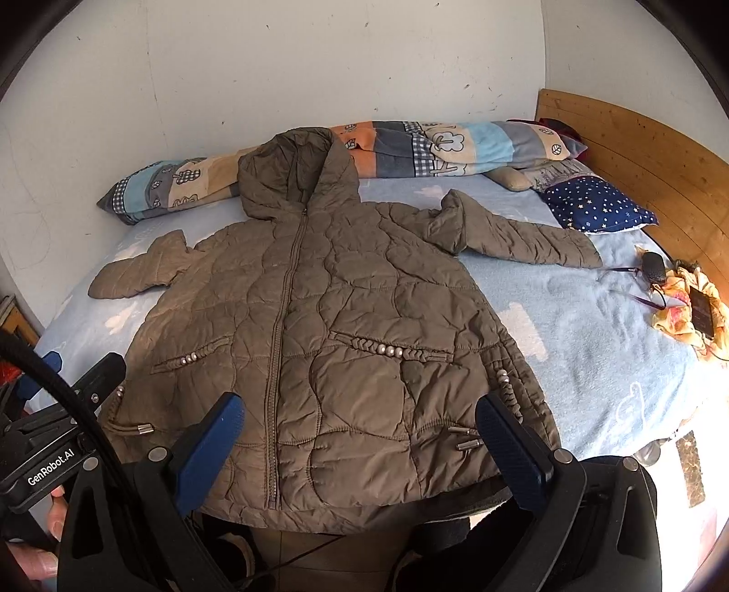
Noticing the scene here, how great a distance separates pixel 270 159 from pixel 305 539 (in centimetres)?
89.0

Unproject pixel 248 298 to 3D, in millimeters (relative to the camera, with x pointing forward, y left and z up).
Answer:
(378, 160, 21)

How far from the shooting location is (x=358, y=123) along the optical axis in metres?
1.002

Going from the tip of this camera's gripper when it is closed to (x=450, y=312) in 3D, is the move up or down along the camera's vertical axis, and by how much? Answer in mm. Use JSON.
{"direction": "up", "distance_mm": 37}

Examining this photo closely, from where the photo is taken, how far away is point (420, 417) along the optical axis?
0.245m

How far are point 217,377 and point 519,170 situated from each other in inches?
38.80

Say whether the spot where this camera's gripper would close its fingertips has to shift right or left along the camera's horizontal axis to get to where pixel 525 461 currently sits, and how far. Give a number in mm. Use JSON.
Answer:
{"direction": "right", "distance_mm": 50}

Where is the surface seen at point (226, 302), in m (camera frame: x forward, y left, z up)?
(0.369, 0.192, 0.015)

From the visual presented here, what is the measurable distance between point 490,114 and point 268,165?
110.4 centimetres

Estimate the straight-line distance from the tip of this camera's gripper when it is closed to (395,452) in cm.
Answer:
13.6

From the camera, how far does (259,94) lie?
36.27 inches

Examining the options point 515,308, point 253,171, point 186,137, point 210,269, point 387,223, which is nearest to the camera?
point 515,308

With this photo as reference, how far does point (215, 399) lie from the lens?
260mm

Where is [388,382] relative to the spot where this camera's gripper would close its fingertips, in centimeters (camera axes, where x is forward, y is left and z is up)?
(14.1, -2.8, -3.2)

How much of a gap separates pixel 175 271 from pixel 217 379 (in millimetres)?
291

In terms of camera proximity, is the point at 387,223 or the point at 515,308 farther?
the point at 387,223

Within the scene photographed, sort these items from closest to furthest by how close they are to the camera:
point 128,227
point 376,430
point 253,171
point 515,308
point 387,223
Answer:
1. point 376,430
2. point 515,308
3. point 387,223
4. point 253,171
5. point 128,227

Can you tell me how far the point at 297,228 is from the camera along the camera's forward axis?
0.533 m

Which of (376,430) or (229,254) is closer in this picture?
(376,430)

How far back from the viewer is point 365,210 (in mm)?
564

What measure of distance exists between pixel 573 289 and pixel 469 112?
1.107 m

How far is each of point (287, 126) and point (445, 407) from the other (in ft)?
4.318

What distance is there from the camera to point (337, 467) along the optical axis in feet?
0.717

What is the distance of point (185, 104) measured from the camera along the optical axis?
0.880 metres

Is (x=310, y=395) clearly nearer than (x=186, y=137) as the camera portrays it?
Yes

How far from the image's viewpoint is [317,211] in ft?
1.880

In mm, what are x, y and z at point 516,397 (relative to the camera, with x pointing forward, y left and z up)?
(224, -147, -79)
